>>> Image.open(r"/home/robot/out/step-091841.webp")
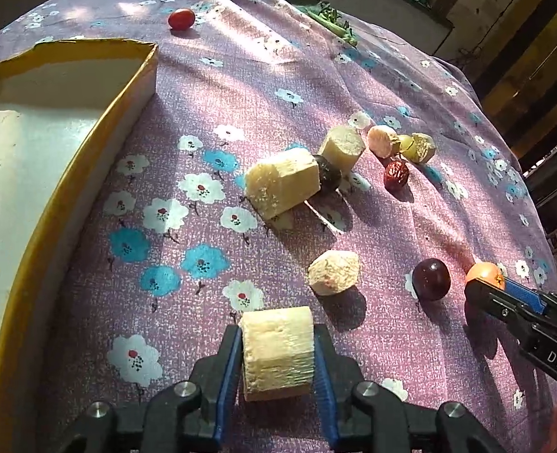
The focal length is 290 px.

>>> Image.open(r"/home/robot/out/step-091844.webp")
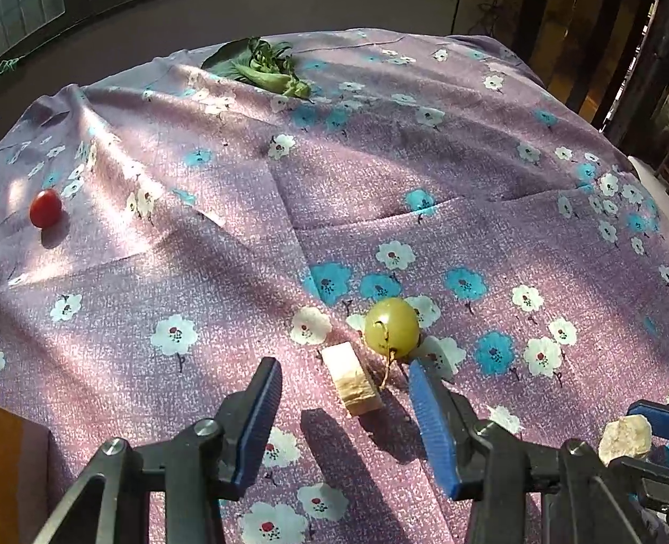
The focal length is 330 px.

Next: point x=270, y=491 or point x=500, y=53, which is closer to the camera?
Of point x=270, y=491 and point x=500, y=53, the shallower in depth is point x=270, y=491.
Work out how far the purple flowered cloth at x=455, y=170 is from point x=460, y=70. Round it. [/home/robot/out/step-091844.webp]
The vector from the purple flowered cloth at x=455, y=170 to point x=460, y=70 has a length of 0.23 m.
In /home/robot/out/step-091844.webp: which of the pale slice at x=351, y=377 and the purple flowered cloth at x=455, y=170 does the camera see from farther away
From the camera's viewpoint, the farther of the pale slice at x=351, y=377 and the purple flowered cloth at x=455, y=170 is the purple flowered cloth.
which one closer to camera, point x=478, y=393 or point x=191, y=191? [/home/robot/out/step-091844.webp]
Weighing point x=478, y=393 against point x=191, y=191 for camera distance, the nearer is point x=478, y=393.
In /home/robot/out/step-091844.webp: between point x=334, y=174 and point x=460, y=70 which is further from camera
Between point x=334, y=174 and point x=460, y=70, the object deeper in the scene is point x=460, y=70.
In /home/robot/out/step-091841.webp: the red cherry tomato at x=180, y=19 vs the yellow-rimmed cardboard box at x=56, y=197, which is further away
When the red cherry tomato at x=180, y=19 and the yellow-rimmed cardboard box at x=56, y=197 are compared by camera distance, the farther is the red cherry tomato.
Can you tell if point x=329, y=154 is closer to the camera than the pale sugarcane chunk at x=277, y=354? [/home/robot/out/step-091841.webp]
Nope.
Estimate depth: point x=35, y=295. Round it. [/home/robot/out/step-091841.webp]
Point x=35, y=295 sits 0.08 m from the camera.
